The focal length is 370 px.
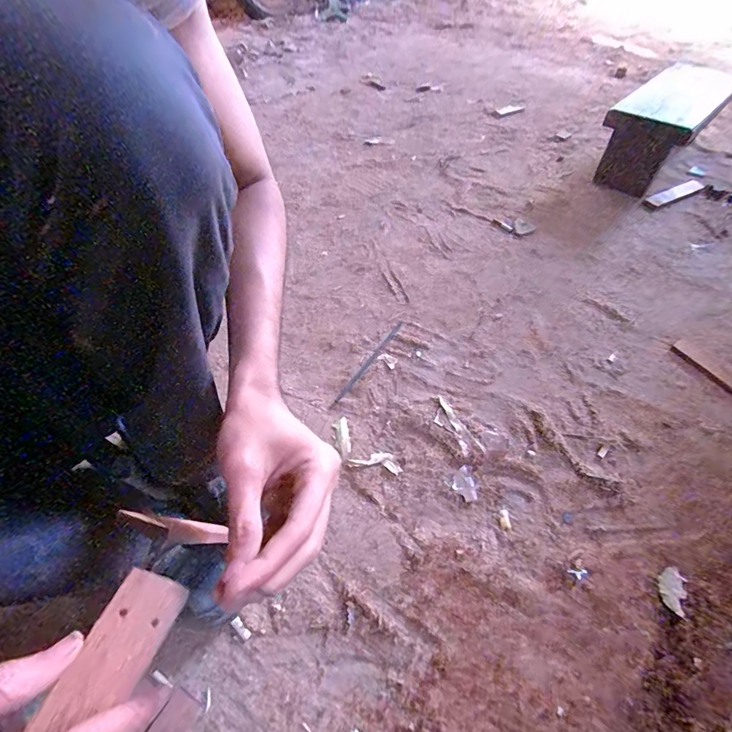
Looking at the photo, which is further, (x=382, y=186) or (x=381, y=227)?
(x=382, y=186)

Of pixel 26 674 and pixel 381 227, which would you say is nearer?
pixel 26 674

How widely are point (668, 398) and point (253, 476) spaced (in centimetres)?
64.0

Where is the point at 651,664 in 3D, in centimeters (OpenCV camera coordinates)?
(30.2, 31.5, 39.3)

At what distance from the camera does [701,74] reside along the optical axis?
142.1 cm

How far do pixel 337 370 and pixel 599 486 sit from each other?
0.417m

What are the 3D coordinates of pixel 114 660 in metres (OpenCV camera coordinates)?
(-0.131, 0.154, 0.194)

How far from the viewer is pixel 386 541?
47.0 centimetres

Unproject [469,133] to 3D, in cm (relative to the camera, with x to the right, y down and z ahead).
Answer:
(33.2, -74.6, 119.3)

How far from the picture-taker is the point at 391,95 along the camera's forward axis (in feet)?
4.794

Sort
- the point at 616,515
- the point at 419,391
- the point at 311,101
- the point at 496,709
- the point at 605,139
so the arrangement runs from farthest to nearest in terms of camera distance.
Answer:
the point at 311,101, the point at 605,139, the point at 419,391, the point at 616,515, the point at 496,709

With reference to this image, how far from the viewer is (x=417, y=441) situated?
1.817ft

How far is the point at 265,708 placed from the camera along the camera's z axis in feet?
1.256

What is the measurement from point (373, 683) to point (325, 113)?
1582mm

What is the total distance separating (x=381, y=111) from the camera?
1.348 m

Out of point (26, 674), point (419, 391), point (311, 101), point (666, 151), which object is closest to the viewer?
point (26, 674)

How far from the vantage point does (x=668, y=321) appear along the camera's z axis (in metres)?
0.678

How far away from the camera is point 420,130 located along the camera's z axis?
45.94 inches

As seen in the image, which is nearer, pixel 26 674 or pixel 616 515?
pixel 26 674

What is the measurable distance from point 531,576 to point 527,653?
77 millimetres

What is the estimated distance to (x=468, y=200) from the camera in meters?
0.932

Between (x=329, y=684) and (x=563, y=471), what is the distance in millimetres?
387

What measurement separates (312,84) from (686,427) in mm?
1565
